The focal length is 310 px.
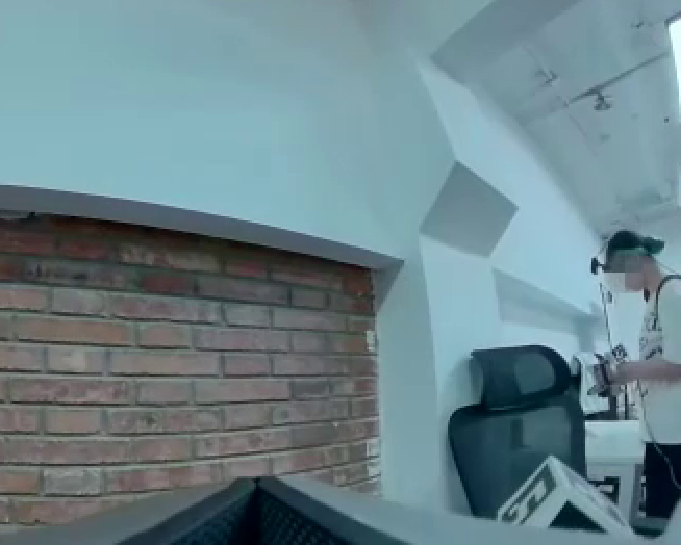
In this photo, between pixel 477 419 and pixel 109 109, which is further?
pixel 477 419

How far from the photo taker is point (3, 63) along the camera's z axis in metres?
0.339

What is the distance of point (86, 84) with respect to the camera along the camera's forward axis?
451 mm

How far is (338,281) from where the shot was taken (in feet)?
2.927

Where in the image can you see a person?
(661,383)

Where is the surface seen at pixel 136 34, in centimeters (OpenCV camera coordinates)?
(-43.5, -59.9, 56.0)

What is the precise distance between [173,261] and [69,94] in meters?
0.410

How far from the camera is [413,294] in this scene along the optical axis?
85.4cm

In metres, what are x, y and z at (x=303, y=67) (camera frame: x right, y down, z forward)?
(-0.082, -0.628, 0.892)

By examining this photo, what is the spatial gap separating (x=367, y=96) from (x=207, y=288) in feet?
2.834

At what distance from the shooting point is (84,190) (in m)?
0.405

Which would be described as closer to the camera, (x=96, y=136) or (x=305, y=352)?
(x=96, y=136)

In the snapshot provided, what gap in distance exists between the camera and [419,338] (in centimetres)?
81.6

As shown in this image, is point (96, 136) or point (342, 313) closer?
point (96, 136)

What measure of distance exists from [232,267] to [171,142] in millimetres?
303

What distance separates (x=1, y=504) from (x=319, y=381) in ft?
2.417

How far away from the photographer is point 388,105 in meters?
0.997

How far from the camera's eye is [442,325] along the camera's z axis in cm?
82.4
